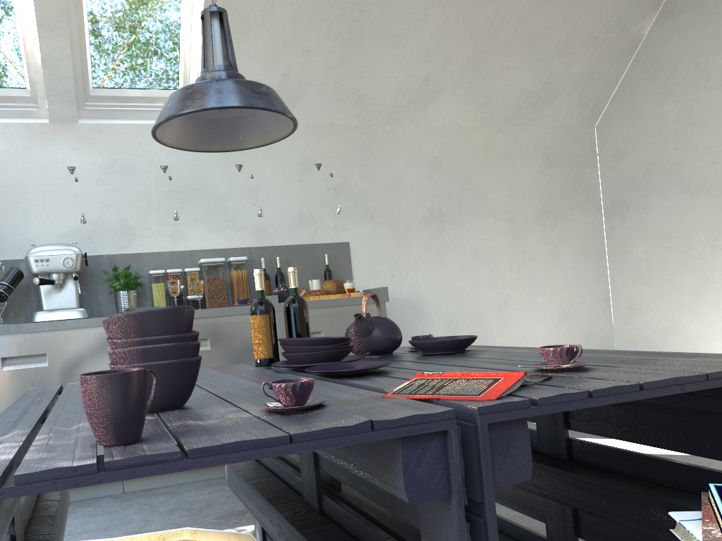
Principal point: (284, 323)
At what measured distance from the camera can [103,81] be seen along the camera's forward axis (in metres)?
4.10

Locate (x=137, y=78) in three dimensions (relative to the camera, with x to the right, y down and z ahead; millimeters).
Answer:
(-976, -1647, 4150)

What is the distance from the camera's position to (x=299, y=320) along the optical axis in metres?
2.20

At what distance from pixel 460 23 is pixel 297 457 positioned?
3486 millimetres

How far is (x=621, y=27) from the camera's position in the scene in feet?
15.3

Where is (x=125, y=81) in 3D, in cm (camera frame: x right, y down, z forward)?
(-105, -163, 414)

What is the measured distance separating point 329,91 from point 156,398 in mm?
3711

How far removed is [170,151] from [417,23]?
191 centimetres

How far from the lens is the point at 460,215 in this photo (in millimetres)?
4922

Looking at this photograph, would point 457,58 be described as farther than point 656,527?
Yes

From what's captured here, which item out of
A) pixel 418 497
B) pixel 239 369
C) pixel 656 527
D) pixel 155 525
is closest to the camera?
pixel 418 497

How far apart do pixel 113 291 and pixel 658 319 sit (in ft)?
13.8

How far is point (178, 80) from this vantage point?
4233 millimetres

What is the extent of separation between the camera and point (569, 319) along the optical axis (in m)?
5.21

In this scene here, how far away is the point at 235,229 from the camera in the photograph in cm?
439

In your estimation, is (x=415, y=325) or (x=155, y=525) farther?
(x=415, y=325)

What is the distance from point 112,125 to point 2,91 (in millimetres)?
698

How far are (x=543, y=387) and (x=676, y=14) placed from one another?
15.7 ft

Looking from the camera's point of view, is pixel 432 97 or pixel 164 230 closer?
pixel 164 230

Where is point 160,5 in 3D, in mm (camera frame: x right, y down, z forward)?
(-758, -1986, 3859)

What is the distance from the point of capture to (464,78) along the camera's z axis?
4.63m

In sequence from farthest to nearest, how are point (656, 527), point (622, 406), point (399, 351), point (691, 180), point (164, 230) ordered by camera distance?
point (691, 180) → point (164, 230) → point (399, 351) → point (622, 406) → point (656, 527)

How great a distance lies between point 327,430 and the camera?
916mm
